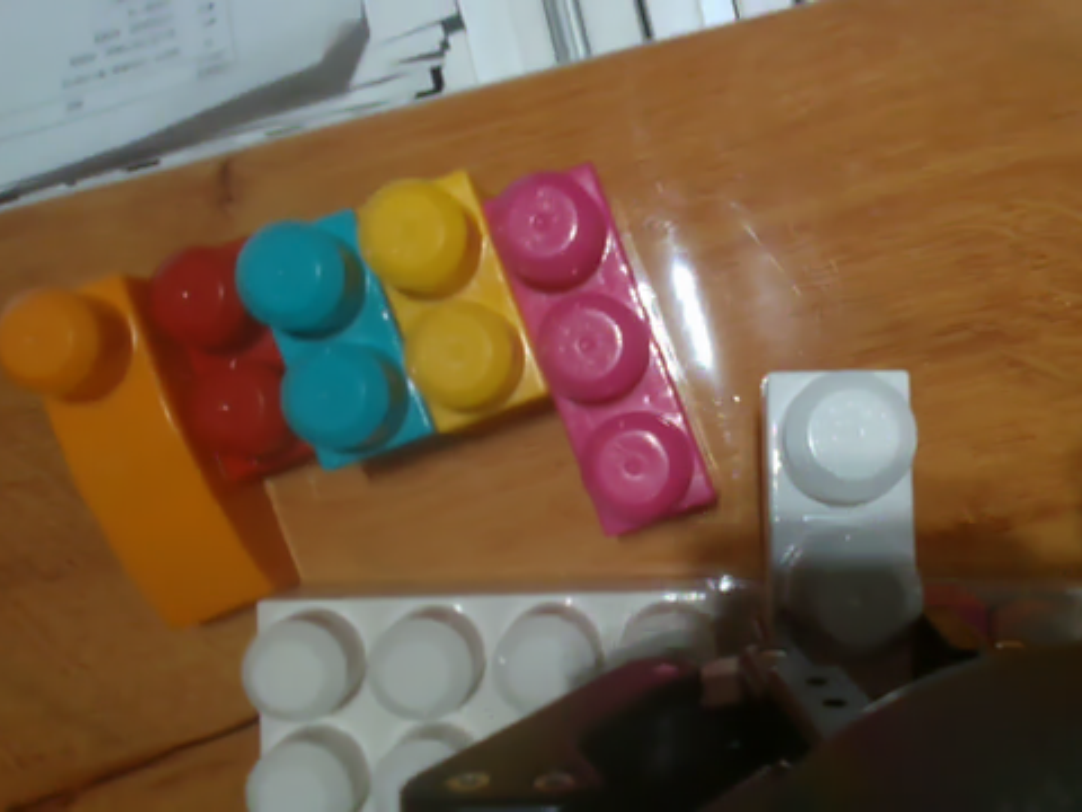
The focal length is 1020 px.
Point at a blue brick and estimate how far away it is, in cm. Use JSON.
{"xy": [312, 292], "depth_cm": 24.5}
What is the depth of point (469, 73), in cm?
30.6
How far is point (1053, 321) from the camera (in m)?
0.296
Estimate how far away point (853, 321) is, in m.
0.298
